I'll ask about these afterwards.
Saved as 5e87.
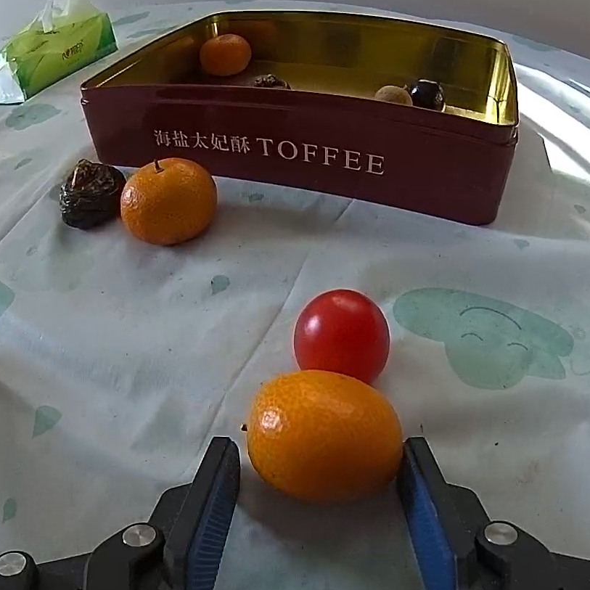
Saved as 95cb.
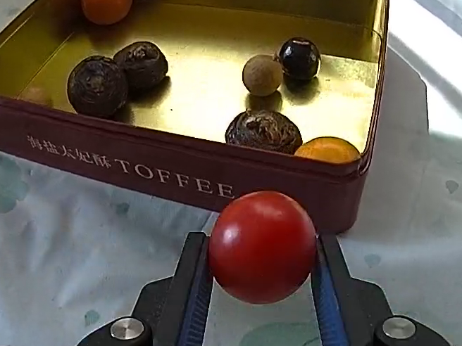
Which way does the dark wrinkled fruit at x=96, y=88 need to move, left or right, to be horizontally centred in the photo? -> Right.
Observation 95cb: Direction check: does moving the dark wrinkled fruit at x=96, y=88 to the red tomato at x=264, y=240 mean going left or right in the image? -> Right.
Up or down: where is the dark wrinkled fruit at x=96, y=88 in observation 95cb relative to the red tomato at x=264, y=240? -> Up.
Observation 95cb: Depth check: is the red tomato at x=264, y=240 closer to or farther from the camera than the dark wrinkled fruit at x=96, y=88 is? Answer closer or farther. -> Closer.
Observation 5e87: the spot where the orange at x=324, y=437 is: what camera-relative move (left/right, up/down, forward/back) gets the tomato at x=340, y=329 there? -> Left 5 mm, down 25 mm and back 24 mm.
